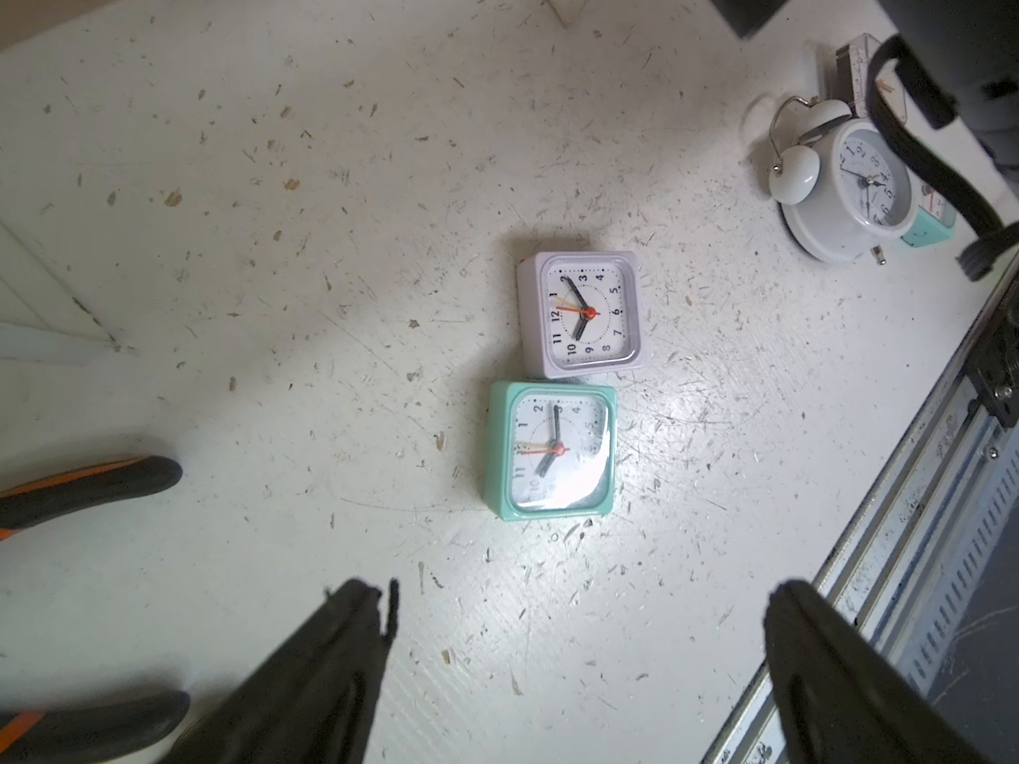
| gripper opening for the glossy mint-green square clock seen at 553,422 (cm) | 6 |
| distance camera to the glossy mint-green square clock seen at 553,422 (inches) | 9 |
